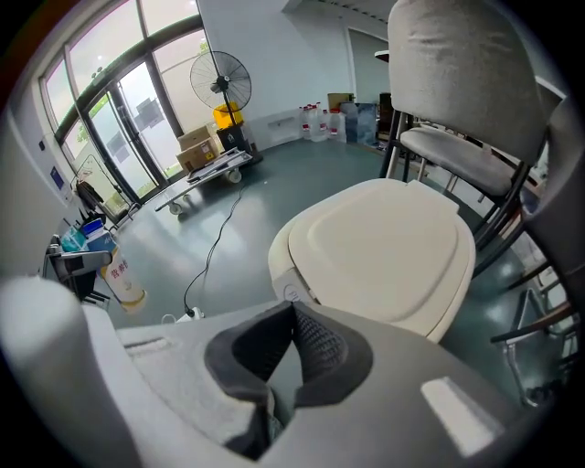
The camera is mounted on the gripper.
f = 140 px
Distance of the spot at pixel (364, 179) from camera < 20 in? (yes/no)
no
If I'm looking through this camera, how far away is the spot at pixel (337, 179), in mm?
1025 mm
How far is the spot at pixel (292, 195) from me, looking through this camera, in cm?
98.1 cm
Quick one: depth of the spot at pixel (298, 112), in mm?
1824 mm
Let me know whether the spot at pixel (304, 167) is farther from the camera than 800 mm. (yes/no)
yes
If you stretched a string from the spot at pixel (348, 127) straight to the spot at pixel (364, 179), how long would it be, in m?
2.049 m
